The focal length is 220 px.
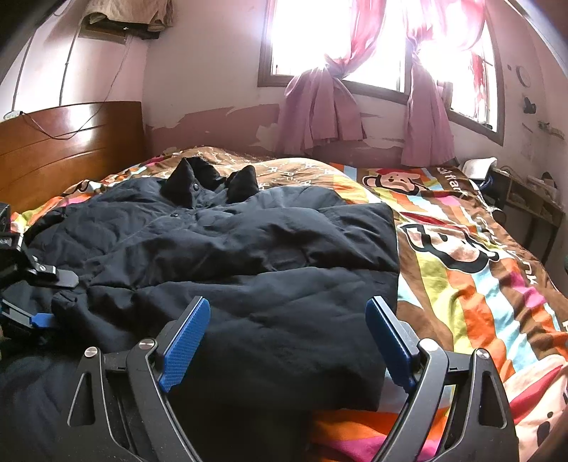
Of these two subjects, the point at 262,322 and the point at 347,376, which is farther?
the point at 262,322

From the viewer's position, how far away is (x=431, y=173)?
96.8cm

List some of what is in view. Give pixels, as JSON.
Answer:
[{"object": "low shelf", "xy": [529, 203]}, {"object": "bright striped cartoon-monkey cover", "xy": [472, 270]}, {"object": "wooden headboard", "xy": [67, 142]}, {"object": "large dark navy padded jacket", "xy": [220, 242]}]

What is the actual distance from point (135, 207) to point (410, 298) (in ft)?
1.528

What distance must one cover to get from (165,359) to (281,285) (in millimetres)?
111

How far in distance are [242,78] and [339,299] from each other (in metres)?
1.418

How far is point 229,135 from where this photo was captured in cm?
124.7

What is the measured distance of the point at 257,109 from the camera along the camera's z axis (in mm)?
1150

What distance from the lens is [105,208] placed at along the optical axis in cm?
32.1

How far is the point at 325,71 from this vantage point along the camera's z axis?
954mm

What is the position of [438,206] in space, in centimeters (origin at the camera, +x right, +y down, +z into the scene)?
(58.6, -12.7, 67.8)

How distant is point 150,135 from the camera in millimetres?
1290

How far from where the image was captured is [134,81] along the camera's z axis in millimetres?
996

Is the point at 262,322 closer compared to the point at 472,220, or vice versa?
the point at 262,322

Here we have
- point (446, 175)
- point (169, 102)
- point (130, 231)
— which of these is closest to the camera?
point (130, 231)

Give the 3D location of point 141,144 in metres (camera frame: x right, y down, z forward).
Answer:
(-1.045, -0.699, 1.236)

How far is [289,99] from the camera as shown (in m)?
1.028

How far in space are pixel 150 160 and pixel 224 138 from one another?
0.502m
